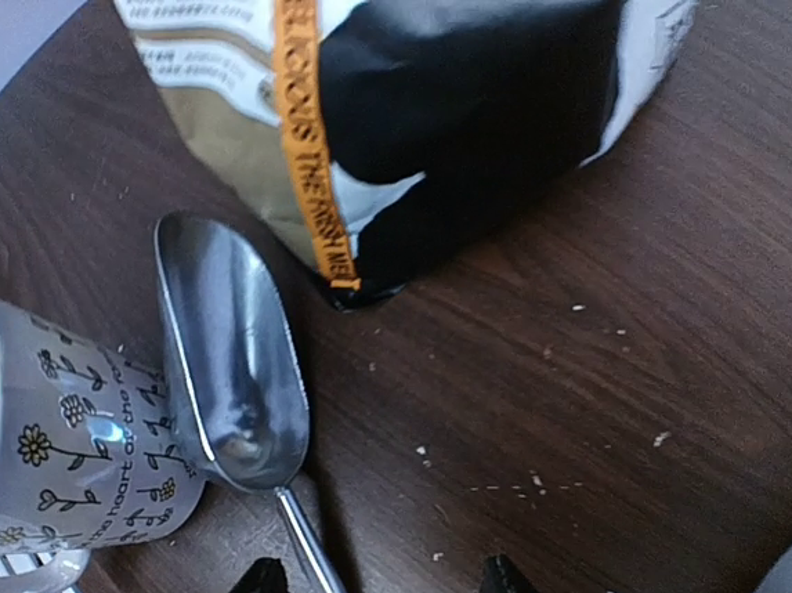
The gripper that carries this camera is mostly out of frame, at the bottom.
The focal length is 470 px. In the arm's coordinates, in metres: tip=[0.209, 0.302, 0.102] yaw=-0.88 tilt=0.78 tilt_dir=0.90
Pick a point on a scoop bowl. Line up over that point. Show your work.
Scoop bowl: at (230, 354)
Spot straight below the gripper: (428, 538)
Error right in the picture ≈ -0.069 m
Error up in the picture ≈ 0.072 m
Picture right, in the arm's axes = (cos(yaw), sin(yaw)) = (cos(-0.88), sin(-0.88)) = (0.637, -0.771)
Picture up, in the arm's axes = (-sin(yaw), cos(yaw)) = (0.771, 0.637)
Move = error right × picture right + error up × picture up = -0.069 × (0.637, -0.771) + 0.072 × (0.771, 0.637) = (0.012, 0.099) m
Goal = tip + move = (0.209, 0.302) + (0.012, 0.099) = (0.221, 0.401) m
Length of the move = √(0.012² + 0.099²) = 0.100 m
Already lined up (within 0.02 m)? 0.100 ≥ 0.02, so no
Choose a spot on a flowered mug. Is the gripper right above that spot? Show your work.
Flowered mug: at (58, 465)
Spot straight below the gripper: (428, 538)
Error right in the picture ≈ -0.096 m
Error up in the picture ≈ 0.022 m
Picture right, in the arm's axes = (cos(yaw), sin(yaw)) = (cos(-0.88), sin(-0.88)) = (0.637, -0.771)
Picture up, in the arm's axes = (-sin(yaw), cos(yaw)) = (0.771, 0.637)
Move = error right × picture right + error up × picture up = -0.096 × (0.637, -0.771) + 0.022 × (0.771, 0.637) = (-0.044, 0.088) m
Goal = tip + move = (0.209, 0.302) + (-0.044, 0.088) = (0.165, 0.390) m
Length of the move = √((-0.044)² + 0.088²) = 0.098 m
Lined up (within 0.02 m)? 0.098 ≥ 0.02, so no
